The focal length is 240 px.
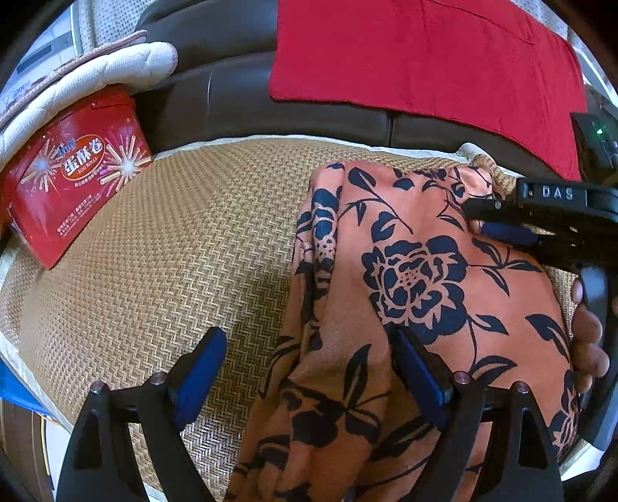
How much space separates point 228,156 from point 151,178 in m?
0.148

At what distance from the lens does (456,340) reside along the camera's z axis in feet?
0.346

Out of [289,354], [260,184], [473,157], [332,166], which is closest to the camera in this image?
[289,354]

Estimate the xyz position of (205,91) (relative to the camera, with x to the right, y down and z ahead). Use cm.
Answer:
(-21.3, -36.3, 36.4)

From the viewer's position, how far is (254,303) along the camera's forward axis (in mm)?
177

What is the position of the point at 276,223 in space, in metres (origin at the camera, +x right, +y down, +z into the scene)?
(-0.030, -0.039, 0.224)

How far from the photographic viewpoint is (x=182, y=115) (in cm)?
39.2

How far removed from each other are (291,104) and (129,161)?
34.4 centimetres

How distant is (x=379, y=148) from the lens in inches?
16.01

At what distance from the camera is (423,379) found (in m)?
0.076

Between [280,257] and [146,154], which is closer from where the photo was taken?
[280,257]

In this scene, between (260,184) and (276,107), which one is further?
(276,107)

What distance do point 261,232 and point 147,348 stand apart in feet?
0.482

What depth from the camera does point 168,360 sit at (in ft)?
0.490

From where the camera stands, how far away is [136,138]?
13.39 inches

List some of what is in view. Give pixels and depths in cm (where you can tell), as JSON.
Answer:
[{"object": "orange floral garment", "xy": [417, 278], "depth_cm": 13.3}, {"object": "red tin", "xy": [73, 182]}, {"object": "woven mat", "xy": [162, 270], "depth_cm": 19.8}]

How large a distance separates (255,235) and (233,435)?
169 millimetres

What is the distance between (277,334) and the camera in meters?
0.163
